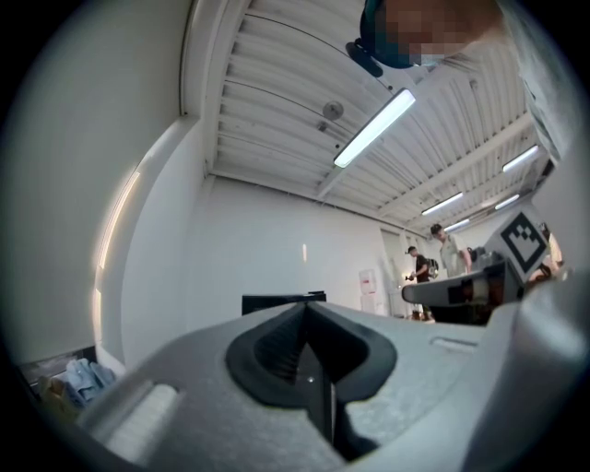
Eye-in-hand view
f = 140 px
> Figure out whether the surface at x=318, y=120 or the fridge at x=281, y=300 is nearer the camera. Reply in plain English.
The fridge at x=281, y=300.
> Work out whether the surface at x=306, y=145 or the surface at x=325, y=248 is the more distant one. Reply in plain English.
The surface at x=325, y=248 is the farther one.
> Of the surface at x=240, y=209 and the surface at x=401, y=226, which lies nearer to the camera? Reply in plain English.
Pretty sure it's the surface at x=240, y=209.
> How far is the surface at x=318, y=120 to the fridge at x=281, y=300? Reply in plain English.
roughly 188 cm
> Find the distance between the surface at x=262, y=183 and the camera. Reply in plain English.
About 215 cm.
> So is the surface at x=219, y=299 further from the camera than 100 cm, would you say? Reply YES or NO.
YES
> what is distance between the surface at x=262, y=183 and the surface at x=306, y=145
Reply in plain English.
The distance is about 92 cm.
